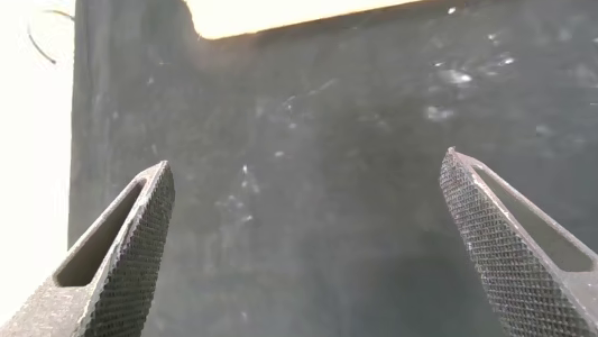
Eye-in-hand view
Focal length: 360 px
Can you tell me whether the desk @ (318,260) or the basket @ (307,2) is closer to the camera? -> the desk
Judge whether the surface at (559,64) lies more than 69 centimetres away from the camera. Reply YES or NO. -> NO
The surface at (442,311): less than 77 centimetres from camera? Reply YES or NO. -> YES
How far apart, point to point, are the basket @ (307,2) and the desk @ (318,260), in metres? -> 0.293 metres
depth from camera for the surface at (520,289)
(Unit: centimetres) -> 8.7 centimetres
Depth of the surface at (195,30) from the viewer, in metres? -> 0.472 metres
